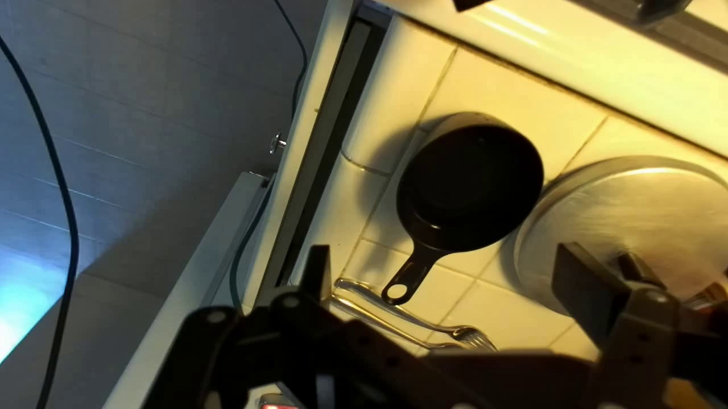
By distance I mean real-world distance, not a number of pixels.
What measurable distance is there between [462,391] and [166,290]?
2030 mm

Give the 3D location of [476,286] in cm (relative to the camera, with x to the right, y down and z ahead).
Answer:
(9.8, 7.1, 37.6)

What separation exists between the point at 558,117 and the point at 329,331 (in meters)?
0.248

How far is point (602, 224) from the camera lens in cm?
30.0

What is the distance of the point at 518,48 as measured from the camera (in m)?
0.260

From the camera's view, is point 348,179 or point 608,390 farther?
point 348,179

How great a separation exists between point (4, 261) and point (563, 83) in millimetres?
2325

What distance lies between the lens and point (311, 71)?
32.8 cm

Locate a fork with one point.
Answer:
(412, 320)

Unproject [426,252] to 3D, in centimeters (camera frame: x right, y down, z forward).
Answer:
(4.2, 3.2, 29.3)

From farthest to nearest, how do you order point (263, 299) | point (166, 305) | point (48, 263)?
point (48, 263) → point (166, 305) → point (263, 299)

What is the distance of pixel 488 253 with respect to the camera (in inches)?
13.86

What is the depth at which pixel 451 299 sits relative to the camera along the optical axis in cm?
38.9

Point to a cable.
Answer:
[62,187]

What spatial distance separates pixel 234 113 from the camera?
4.312 ft

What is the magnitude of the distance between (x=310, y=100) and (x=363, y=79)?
5.2 centimetres

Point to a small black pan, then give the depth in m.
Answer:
[468, 184], 0.282 m

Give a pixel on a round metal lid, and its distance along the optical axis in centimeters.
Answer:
(631, 198), 28.6 centimeters

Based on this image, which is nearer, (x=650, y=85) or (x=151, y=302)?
(x=650, y=85)

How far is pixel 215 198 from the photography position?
152.6 centimetres

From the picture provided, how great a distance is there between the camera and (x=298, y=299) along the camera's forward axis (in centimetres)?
11.4
